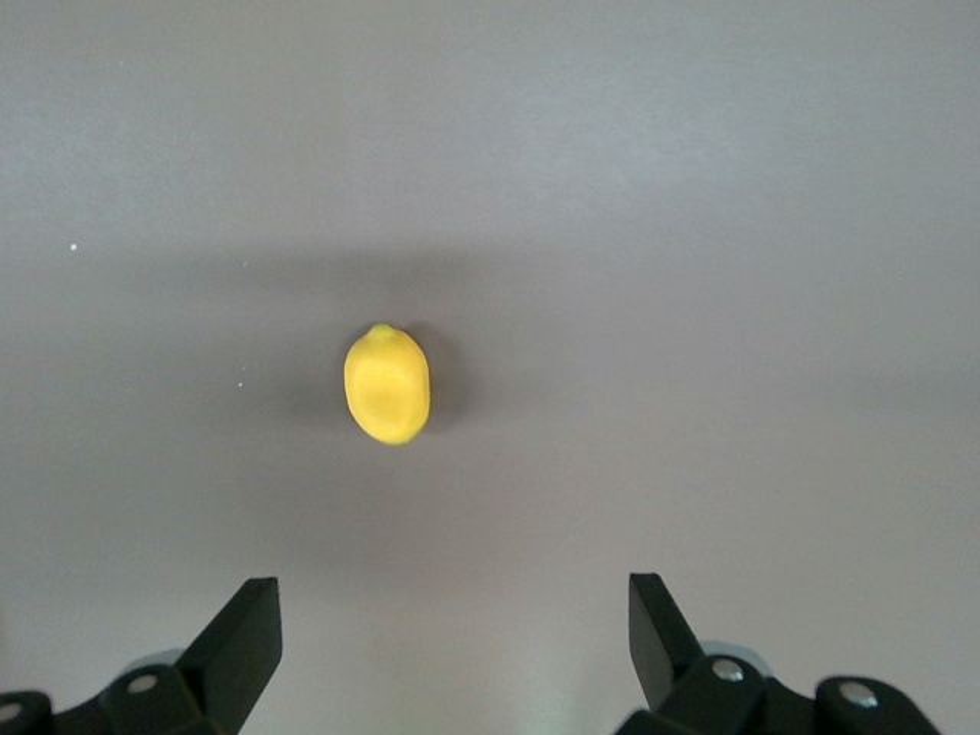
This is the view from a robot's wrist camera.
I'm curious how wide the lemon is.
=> Approximately 5.9 cm.
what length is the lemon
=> My estimate is 8.6 cm.
